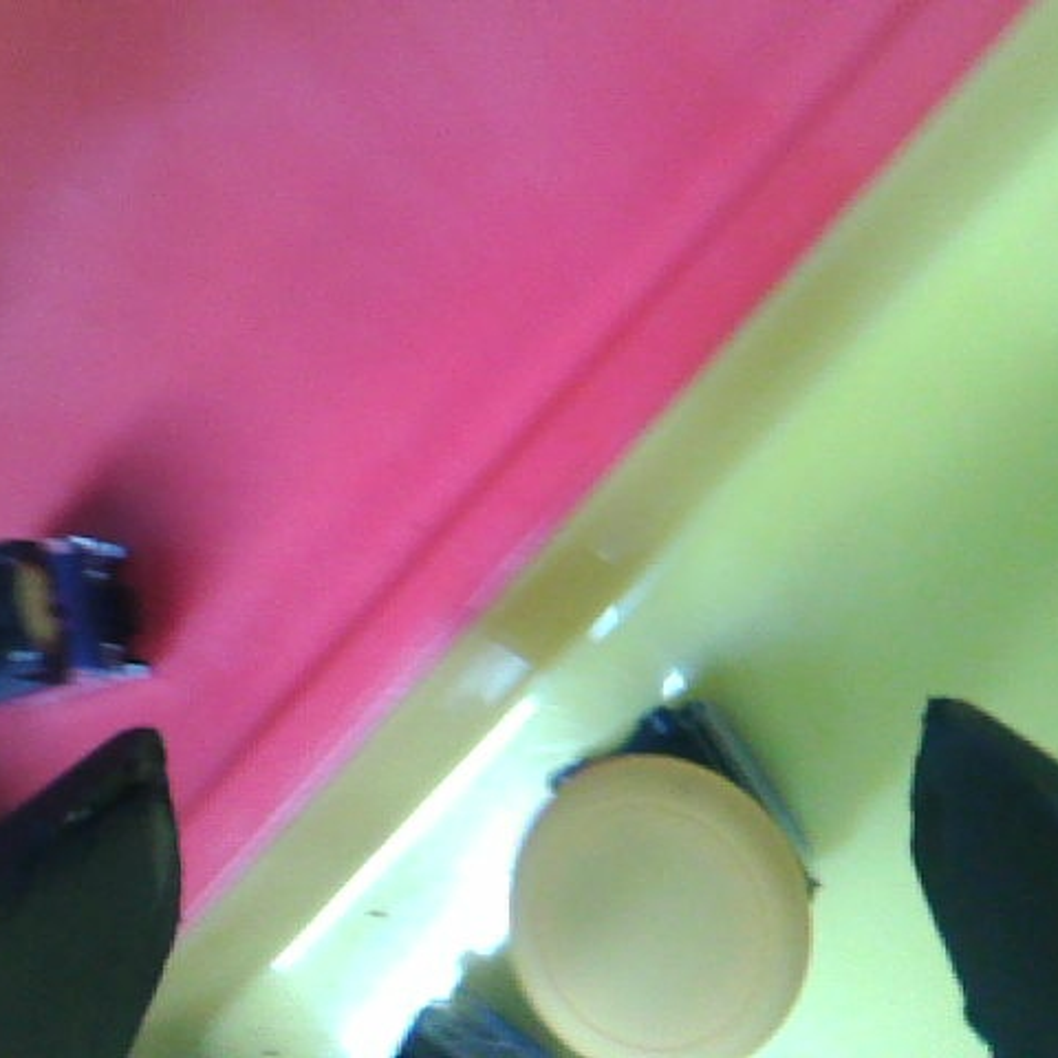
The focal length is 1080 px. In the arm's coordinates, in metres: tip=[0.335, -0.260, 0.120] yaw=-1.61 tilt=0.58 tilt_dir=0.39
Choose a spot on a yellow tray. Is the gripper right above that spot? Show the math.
Yellow tray: pixel (953, 474)
Spot straight below the gripper: (608, 782)
Gap right in the picture ≈ 0.050 m
Gap up in the picture ≈ 0.049 m
Picture right, in the arm's axes = (cos(yaw), sin(yaw)) = (cos(-1.61), sin(-1.61)) = (-0.039, -0.999)
Picture up, in the arm's axes = (-sin(yaw), cos(yaw)) = (0.999, -0.039)
Move = gap right × picture right + gap up × picture up = 0.050 × (-0.039, -0.999) + 0.049 × (0.999, -0.039) = (0.047, -0.052) m
New position = tip + move = (0.335, -0.260) + (0.047, -0.052) = (0.382, -0.312) m
Length of the move = √(0.047² + (-0.052)²) = 0.070 m
Lined up (within 0.02 m)? 0.070 ≥ 0.02, so no
